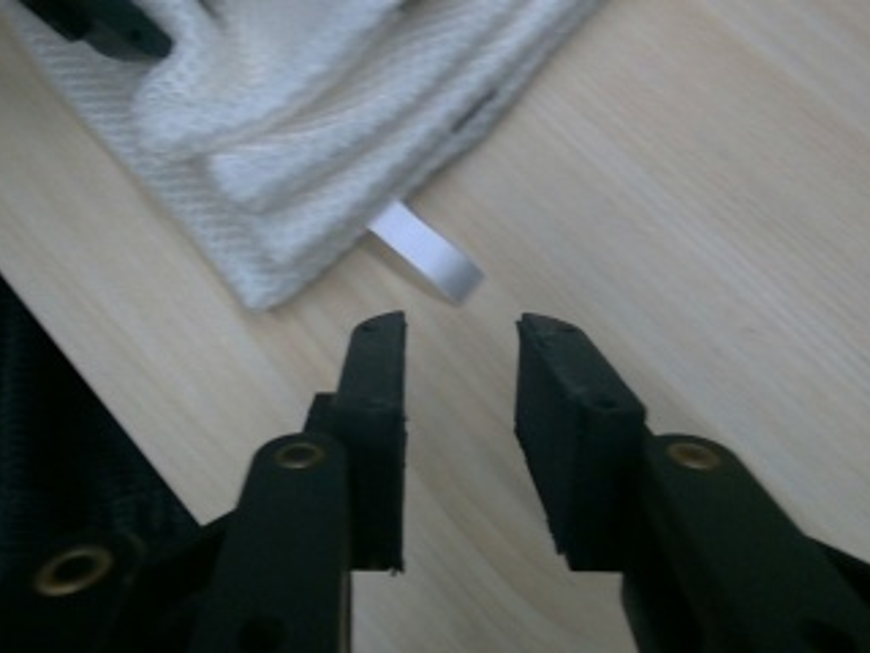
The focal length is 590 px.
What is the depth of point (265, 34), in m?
0.154
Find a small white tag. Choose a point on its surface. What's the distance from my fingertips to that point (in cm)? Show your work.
Where the fingertips would meet: pixel (459, 360), depth: about 11.2 cm
Small white tag: pixel (422, 251), depth: about 15.2 cm
Forward = object depth - fingertip depth = 15.2 - 11.2 = 4.0 cm
Right of the fingertips: about -0.6 cm
Down from the fingertips: about -2.6 cm
Total distance = sqrt(forward^2 + right^2 + down^2) = sqrt(4.0^2 + (-0.6)^2 + (-2.6)^2) = 4.8 cm
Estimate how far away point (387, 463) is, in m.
0.076
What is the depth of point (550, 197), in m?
0.153
